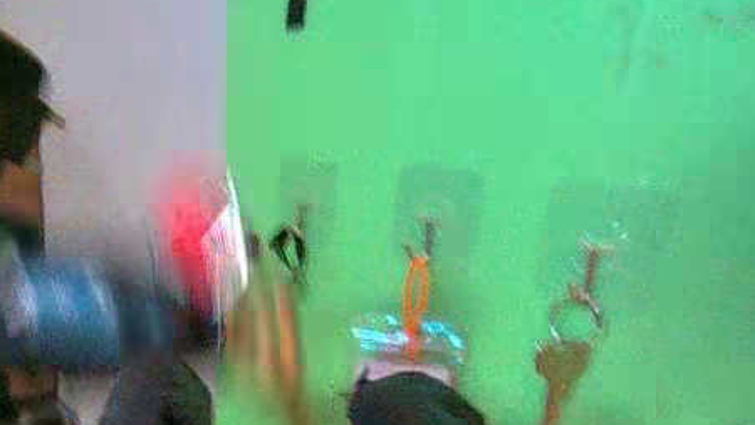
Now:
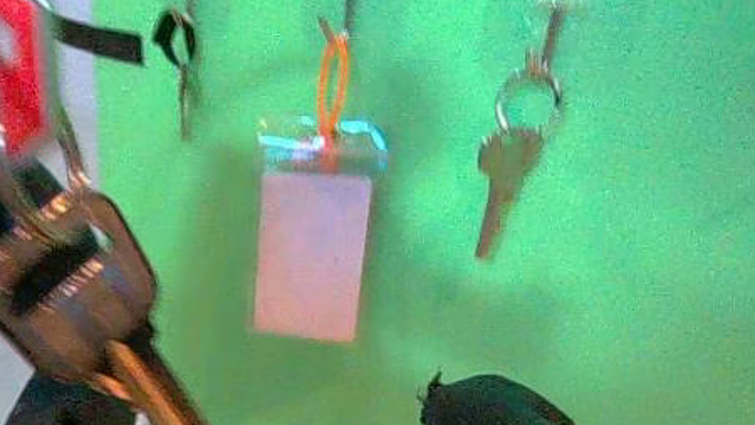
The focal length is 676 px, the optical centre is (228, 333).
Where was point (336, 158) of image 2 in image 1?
[419, 352]
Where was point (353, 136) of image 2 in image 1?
[433, 336]
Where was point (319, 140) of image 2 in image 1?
[405, 336]
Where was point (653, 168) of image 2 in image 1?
[683, 381]
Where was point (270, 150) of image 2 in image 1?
[364, 341]
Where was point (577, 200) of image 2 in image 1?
[623, 401]
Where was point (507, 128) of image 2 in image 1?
[559, 340]
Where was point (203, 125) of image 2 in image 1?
[308, 316]
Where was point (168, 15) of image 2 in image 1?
[283, 230]
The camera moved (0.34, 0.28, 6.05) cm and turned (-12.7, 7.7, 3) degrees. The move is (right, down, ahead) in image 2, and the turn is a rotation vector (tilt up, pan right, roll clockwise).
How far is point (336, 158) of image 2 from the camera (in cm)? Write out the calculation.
Same point in image 1: (419, 352)
Lens distortion: small
Without the rotation = (419, 352) rotated by (12.7, -7.7, -3) degrees = (323, 194)
Parallax in y = 194 - 158 = 36 px
Pixels from centre = 194 - 333 = -139 px
Depth = (focal length * move down - pixels from centre * move ahead) / parallax = (676 * 0.28 - (-139) * 6.05) / 36 = (189.28 - (-840.95)) / 36 = 1030.23 / 36 = 28.6 cm
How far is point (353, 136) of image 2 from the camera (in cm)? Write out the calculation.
Same point in image 1: (433, 336)
Lens distortion: small
Without the rotation = (433, 336) rotated by (12.7, -7.7, -3) degrees = (337, 177)
Parallax in y = 177 - 136 = 41 px
Pixels from centre = 177 - 333 = -156 px
Depth = (focal length * move down - pixels from centre * move ahead) / parallax = (676 * 0.28 - (-156) * 6.05) / 41 = (189.28 - (-943.8)) / 41 = 1133.08 / 41 = 27.6 cm
